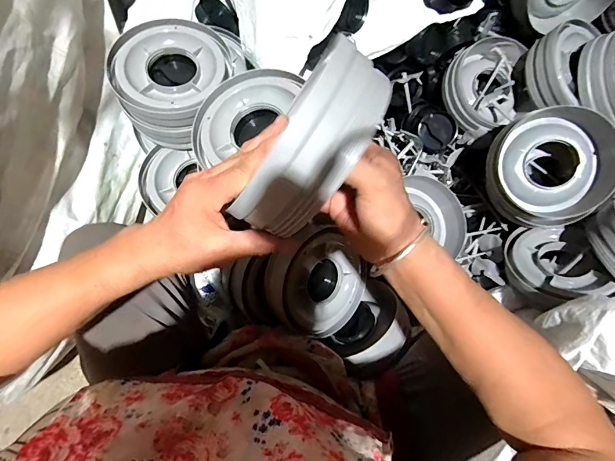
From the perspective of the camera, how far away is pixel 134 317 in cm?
41.4

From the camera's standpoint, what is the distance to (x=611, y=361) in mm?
444

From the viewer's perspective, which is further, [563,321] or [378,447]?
[563,321]

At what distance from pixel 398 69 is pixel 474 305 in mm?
536

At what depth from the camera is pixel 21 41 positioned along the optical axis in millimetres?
419

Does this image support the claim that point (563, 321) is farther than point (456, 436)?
Yes

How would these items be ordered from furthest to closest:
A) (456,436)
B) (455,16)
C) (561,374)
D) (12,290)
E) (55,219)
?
1. (455,16)
2. (55,219)
3. (456,436)
4. (12,290)
5. (561,374)

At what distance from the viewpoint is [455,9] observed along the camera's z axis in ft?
2.085

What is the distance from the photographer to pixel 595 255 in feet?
1.742

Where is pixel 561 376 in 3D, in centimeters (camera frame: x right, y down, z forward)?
(18.0, 10.4, 25.5)

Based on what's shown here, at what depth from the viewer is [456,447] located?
391 mm

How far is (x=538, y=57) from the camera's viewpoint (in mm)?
604

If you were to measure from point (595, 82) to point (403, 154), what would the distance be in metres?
0.311

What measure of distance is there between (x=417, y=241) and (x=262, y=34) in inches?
16.66

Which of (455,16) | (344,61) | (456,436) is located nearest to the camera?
(344,61)

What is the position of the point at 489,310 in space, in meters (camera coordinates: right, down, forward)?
(0.136, 0.060, 0.269)

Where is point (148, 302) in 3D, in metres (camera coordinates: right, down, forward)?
(-0.190, 0.085, 0.427)

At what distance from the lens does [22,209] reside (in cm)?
45.5

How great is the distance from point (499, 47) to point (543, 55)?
0.229 feet

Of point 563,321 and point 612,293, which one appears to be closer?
point 563,321

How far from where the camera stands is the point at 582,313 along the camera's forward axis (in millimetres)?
432

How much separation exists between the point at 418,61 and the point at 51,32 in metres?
0.572

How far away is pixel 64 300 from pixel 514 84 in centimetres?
73.6
